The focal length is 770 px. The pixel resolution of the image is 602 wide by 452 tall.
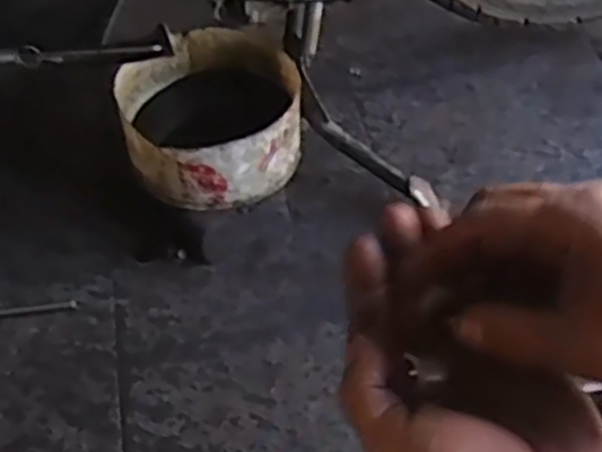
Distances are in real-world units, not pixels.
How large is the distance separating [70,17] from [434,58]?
46.6 cm

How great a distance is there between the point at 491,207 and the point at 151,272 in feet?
1.67

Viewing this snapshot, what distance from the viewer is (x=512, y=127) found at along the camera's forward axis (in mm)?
856

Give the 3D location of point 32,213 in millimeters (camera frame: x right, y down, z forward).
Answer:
(-287, -14, 818)

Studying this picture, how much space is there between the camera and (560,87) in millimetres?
891

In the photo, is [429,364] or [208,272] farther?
[208,272]

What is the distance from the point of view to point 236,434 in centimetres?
66.6

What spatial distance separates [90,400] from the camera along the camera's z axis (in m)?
0.69

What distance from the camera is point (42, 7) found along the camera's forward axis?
62.0cm

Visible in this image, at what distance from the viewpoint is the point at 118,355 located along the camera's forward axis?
71.8 cm

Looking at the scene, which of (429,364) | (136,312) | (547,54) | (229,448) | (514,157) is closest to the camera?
(429,364)

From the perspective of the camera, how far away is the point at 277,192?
0.77m

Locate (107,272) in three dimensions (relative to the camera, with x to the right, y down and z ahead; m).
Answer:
(-0.194, 0.047, 0.772)

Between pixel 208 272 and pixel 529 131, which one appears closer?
pixel 208 272

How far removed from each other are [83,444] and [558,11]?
2.236 ft

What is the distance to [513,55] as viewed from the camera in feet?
3.05

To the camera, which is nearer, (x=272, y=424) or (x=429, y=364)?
(x=429, y=364)

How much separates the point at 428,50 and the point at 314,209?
0.28 metres

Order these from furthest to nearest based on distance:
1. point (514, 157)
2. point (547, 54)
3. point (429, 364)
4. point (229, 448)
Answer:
1. point (547, 54)
2. point (514, 157)
3. point (229, 448)
4. point (429, 364)

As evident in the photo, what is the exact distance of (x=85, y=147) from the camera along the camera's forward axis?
877mm

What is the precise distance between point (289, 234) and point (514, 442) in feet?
1.64

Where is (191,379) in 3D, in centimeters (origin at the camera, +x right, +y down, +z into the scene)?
(-10.0, 13.9, 70.1)

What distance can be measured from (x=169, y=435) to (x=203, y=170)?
23.7 centimetres
